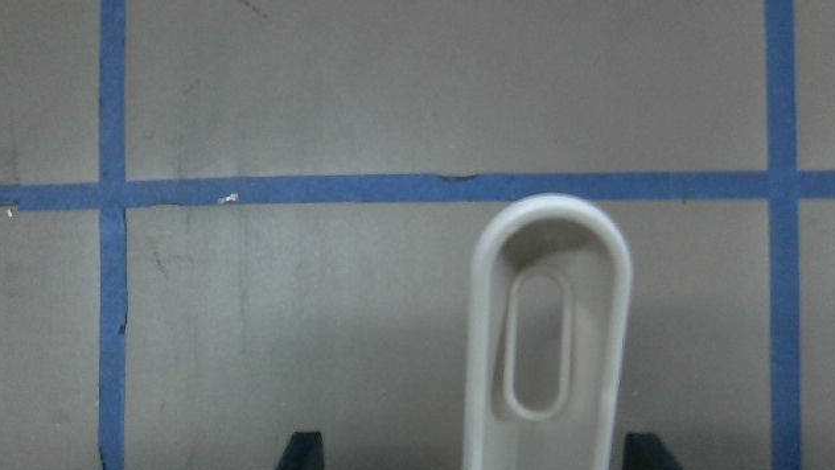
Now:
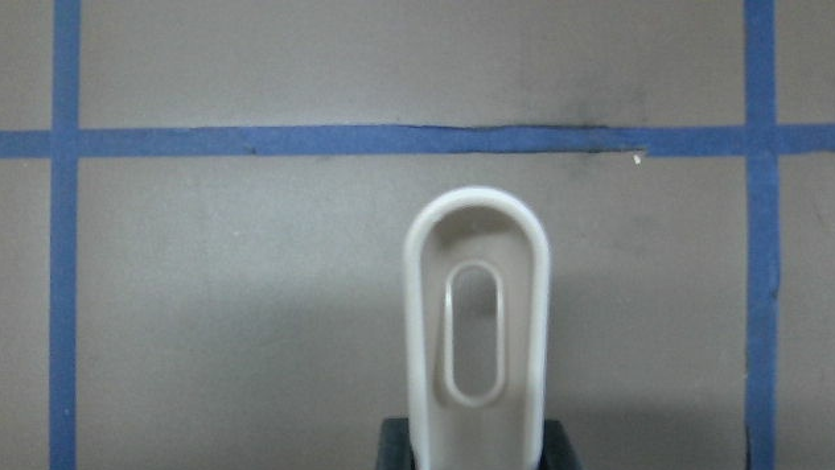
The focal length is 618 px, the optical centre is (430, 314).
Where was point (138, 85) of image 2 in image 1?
out of view
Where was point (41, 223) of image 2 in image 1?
out of view
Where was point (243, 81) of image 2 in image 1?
out of view
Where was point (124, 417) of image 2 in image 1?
out of view
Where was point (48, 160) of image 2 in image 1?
out of view
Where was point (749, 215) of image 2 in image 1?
[102, 261]
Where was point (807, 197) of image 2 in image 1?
[150, 244]
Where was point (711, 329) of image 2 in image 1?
[70, 362]
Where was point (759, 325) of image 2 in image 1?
[109, 358]
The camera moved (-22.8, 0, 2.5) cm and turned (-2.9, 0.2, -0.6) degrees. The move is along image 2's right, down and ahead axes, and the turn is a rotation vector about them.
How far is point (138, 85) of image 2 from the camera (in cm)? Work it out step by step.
Match in image 1: out of view, so can't triangulate
Estimated depth: about 21.7 cm
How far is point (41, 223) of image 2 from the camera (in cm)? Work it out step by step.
Match in image 1: out of view, so can't triangulate
Estimated depth: about 21.9 cm
